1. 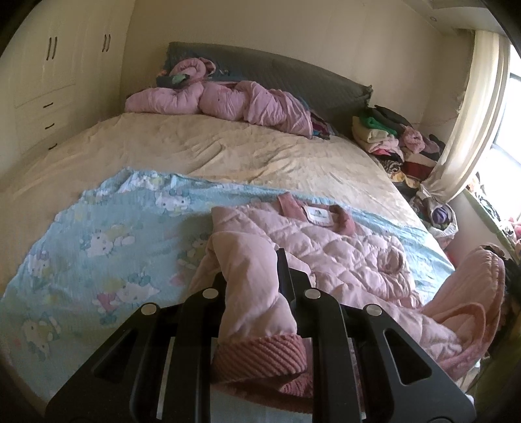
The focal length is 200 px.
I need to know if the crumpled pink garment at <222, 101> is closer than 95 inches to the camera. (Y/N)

Y

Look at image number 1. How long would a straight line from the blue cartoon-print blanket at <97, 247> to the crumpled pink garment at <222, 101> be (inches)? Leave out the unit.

46.1

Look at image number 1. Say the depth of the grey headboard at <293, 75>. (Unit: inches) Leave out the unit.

63.4

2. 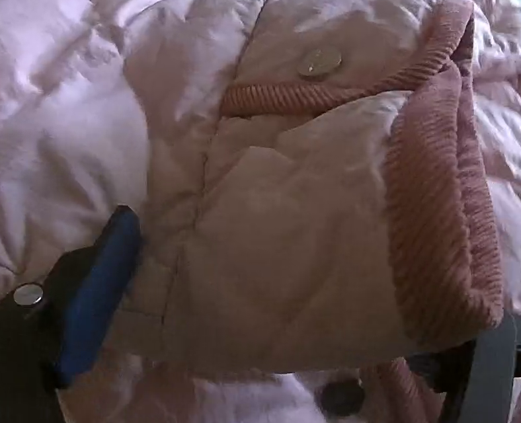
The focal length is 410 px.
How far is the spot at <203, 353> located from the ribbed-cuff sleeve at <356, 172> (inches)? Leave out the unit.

2.3

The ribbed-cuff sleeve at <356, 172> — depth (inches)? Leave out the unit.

3.2

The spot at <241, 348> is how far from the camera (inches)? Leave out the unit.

3.6

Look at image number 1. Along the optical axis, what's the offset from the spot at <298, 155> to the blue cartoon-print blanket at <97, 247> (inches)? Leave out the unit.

-26.4

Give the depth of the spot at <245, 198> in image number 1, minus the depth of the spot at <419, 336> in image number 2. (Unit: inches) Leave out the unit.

18.6

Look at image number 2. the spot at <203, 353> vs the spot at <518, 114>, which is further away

spot at <518, 114>

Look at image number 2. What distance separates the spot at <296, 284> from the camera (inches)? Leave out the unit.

3.3

